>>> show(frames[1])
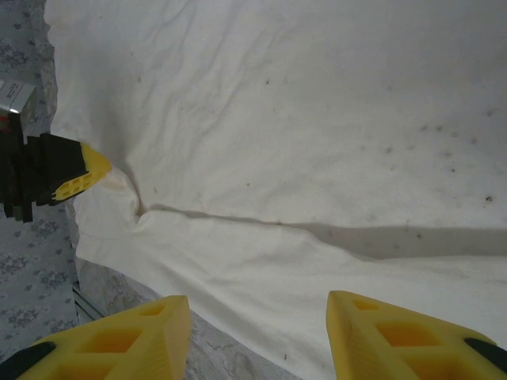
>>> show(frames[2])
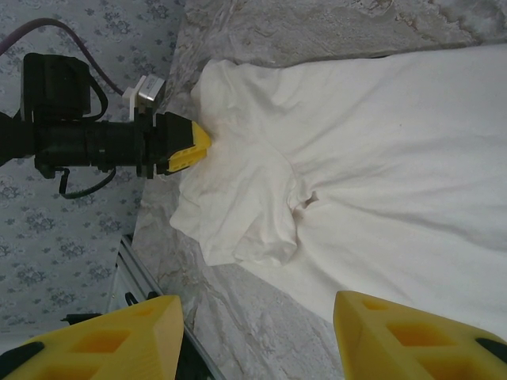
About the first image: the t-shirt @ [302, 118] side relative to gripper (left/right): Right
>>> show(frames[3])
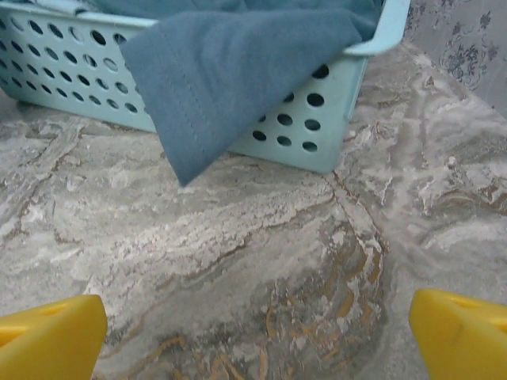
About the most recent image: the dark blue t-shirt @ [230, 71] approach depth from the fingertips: 2.1 inches
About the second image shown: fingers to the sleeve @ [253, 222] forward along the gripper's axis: 9.4 inches
